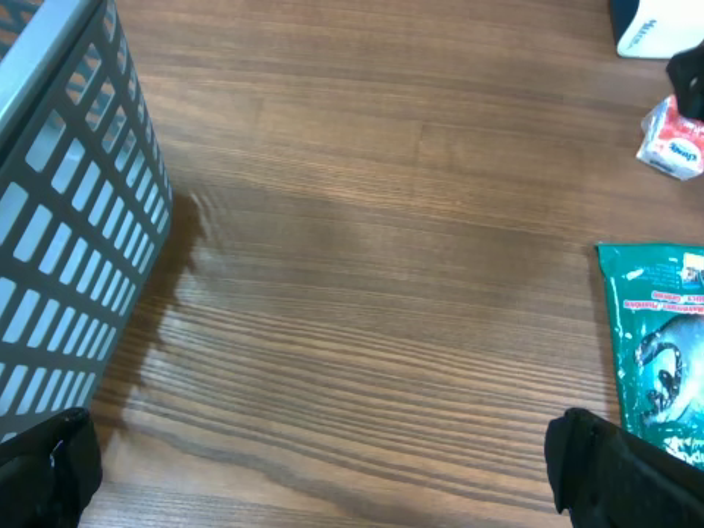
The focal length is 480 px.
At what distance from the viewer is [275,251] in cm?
44.1

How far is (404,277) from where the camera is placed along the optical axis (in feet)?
1.458

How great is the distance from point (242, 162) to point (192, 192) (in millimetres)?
57

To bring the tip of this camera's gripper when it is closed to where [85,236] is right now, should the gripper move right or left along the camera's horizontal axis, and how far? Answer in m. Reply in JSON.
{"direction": "left", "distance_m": 0.145}

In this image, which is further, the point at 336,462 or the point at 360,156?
the point at 360,156

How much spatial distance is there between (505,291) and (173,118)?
1.207ft

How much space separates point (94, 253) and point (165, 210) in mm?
116

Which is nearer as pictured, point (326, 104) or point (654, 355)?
point (654, 355)

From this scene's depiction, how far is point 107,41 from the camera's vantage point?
219mm

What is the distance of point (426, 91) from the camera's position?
509 millimetres

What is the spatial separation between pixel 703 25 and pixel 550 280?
31.9 cm

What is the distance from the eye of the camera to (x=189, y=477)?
379 millimetres

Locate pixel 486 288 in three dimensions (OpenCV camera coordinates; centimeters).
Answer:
(12.4, 2.2, 44.8)

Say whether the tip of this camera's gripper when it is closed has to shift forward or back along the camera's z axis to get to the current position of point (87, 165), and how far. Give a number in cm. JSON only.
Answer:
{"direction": "forward", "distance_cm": 14.1}

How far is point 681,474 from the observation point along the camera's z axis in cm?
6.9

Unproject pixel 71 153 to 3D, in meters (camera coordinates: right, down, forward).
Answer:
(-0.131, -0.052, 0.215)

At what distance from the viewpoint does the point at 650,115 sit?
516 millimetres

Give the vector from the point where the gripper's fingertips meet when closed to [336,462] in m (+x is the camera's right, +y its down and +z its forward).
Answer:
(-0.008, 0.130, 0.297)

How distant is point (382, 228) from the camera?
0.457 meters

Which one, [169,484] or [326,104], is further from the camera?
[326,104]

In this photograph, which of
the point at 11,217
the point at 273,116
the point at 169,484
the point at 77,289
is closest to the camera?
the point at 11,217

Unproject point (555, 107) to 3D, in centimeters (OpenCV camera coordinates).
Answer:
(21.6, -16.7, 51.5)

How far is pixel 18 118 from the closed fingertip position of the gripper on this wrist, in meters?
0.144

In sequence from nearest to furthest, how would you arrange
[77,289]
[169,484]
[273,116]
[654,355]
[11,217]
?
[11,217]
[77,289]
[169,484]
[654,355]
[273,116]

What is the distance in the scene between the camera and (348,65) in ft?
1.677

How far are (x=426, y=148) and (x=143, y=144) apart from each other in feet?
0.931

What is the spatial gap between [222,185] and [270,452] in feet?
0.816
